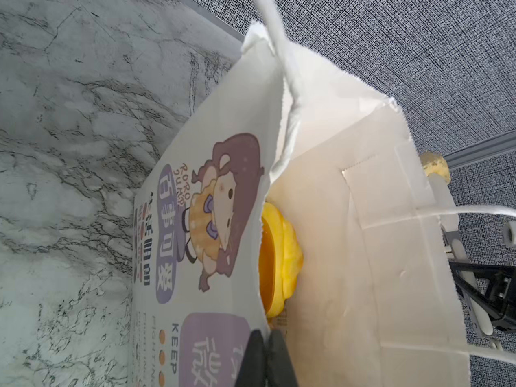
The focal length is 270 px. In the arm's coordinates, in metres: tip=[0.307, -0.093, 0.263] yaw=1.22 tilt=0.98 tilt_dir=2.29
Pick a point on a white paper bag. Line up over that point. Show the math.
White paper bag: pixel (197, 300)
Where the gripper would land: (215, 336)
Error right in the image: about -0.002 m
Error up in the image: about 0.014 m
Image right, in the arm's axes = (cos(yaw), sin(yaw)) = (cos(1.22), sin(1.22)) = (0.344, 0.939)
Image up, in the arm's axes = (-sin(yaw), cos(yaw)) = (-0.939, 0.344)
Move = error right * image right + error up * image up = -0.002 * (0.344, 0.939) + 0.014 * (-0.939, 0.344) = (-0.014, 0.003) m
Goal = tip + move = (0.307, -0.093) + (-0.014, 0.003) = (0.293, -0.090) m
Length of the move = sqrt((-0.014)^2 + 0.003^2) = 0.014 m
Lined up before the move (within 0.02 m)? 0.014 < 0.02, so yes
